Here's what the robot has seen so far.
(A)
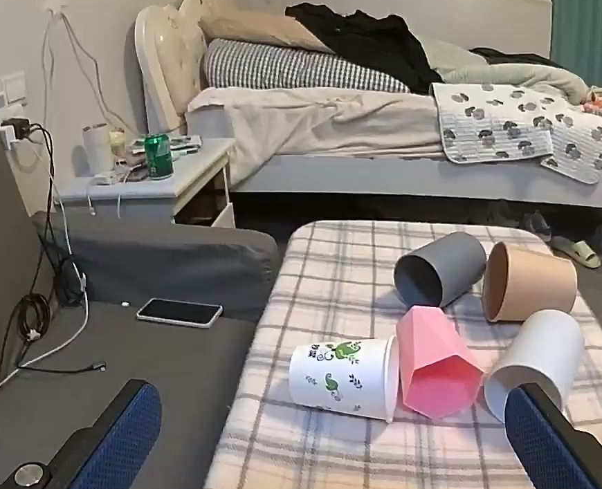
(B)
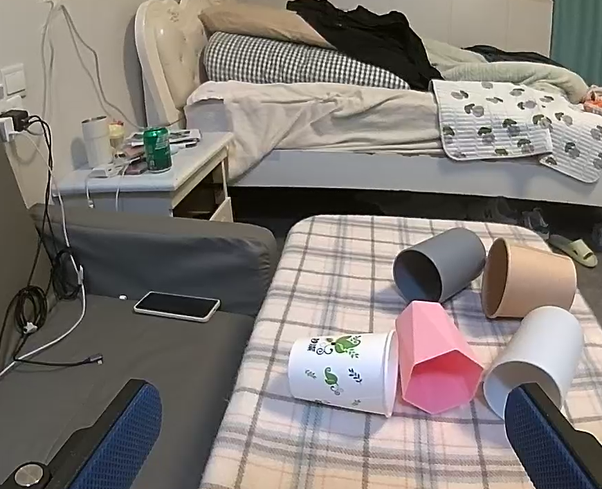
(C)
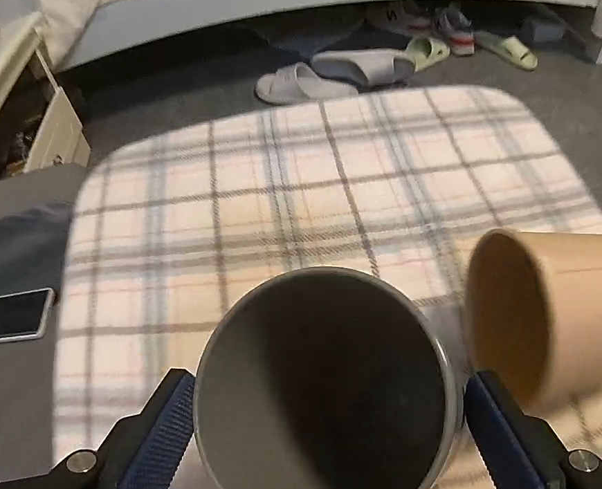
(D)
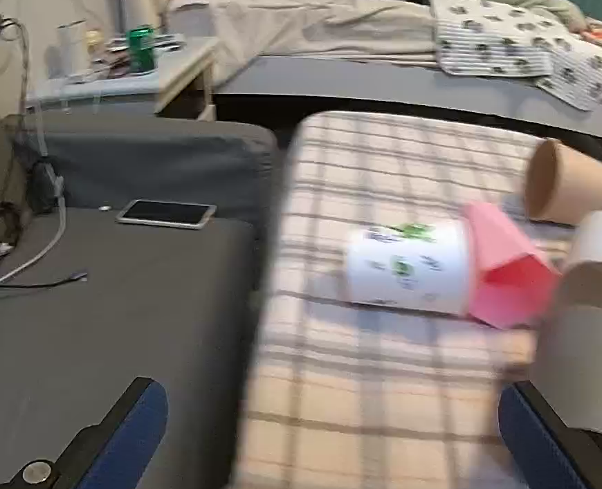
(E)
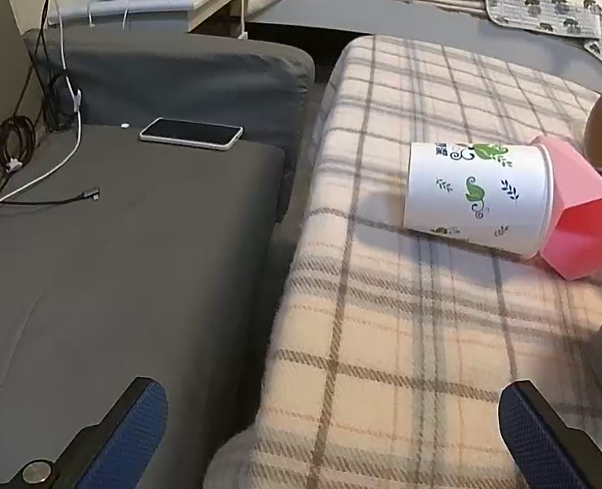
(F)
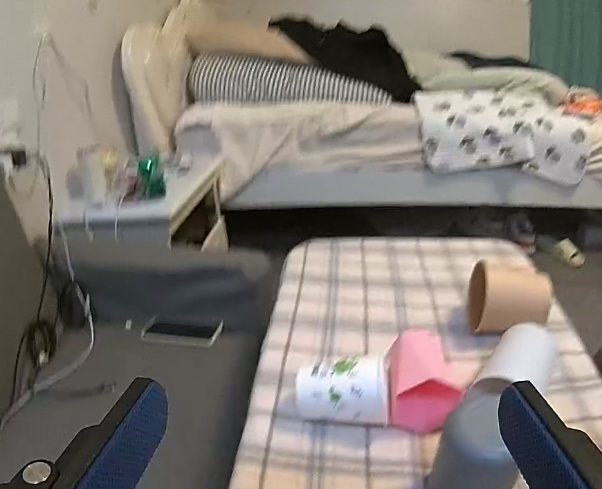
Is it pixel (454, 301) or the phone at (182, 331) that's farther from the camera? The phone at (182, 331)
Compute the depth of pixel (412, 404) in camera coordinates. 356 millimeters
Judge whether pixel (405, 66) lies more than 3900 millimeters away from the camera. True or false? False
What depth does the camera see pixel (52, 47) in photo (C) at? 896 millimeters
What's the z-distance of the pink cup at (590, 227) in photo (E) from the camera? 211 millimeters
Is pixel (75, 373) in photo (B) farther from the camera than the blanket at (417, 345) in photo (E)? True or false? True
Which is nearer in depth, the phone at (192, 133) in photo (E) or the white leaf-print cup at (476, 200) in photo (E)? The white leaf-print cup
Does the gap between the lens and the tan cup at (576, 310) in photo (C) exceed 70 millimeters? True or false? True
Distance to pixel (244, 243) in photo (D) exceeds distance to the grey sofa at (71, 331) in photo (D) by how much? 186 millimeters
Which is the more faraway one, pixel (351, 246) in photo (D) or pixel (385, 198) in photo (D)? Pixel (385, 198) in photo (D)
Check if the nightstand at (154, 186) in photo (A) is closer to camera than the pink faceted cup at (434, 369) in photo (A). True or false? False
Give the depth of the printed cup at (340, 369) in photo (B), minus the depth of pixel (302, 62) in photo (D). -983 millimeters
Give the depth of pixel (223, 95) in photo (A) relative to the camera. 1485 millimeters
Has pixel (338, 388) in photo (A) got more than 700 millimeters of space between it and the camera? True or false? False
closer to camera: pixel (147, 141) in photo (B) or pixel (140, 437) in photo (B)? Pixel (140, 437) in photo (B)
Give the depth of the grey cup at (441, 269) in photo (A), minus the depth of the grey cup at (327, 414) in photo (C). 284 millimeters
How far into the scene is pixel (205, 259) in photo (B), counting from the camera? 793 millimeters
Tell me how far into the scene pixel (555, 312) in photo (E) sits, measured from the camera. 219 millimeters
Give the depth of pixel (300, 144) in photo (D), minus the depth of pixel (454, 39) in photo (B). -1936 millimeters
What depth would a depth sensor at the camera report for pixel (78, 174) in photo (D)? 726 millimeters
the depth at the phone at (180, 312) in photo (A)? 799 millimeters
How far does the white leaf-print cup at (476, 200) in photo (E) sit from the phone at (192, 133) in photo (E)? 550 millimeters
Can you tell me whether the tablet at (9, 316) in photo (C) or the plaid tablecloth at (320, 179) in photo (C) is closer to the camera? The plaid tablecloth
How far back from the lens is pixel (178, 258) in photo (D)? 648 millimeters
